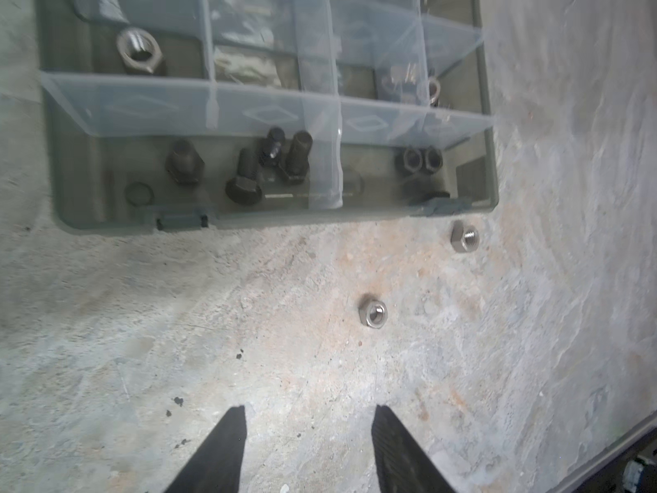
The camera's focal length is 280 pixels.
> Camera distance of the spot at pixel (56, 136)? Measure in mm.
It's roughly 124 millimeters from the lens.
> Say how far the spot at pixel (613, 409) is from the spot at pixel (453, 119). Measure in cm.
Best guess: 44.3 centimeters.
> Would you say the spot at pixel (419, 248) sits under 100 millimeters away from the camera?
no
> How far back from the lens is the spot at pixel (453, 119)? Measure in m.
I'd say 0.226 meters.
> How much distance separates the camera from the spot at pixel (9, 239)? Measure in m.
Roughly 0.146 meters from the viewpoint.
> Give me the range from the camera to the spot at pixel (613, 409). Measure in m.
I'd estimate 0.387 meters.
